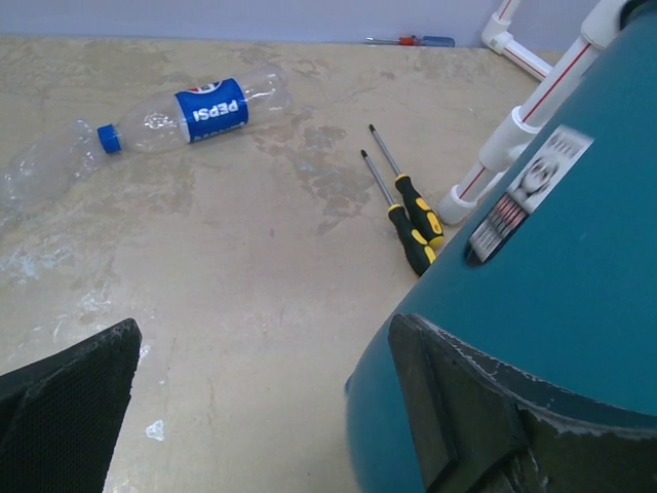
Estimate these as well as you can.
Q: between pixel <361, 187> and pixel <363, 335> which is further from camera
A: Pixel <361, 187>.
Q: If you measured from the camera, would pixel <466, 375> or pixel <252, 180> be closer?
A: Pixel <466, 375>.
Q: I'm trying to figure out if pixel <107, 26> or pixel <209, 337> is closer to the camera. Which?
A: Pixel <209, 337>.
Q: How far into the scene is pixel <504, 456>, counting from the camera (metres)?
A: 0.080 m.
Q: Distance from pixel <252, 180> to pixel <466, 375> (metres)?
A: 0.463 m.
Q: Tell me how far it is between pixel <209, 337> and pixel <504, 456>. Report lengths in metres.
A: 0.382 m.
